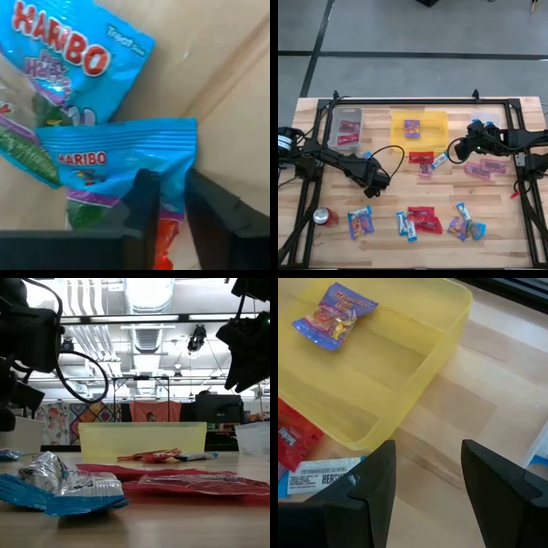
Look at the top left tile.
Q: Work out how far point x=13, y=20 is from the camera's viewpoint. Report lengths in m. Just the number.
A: 0.097
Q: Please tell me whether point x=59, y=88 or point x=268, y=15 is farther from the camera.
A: point x=59, y=88
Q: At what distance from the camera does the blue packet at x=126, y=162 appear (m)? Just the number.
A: 0.098
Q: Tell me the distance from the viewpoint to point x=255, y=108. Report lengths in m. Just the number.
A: 0.086
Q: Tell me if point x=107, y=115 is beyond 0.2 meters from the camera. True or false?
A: false
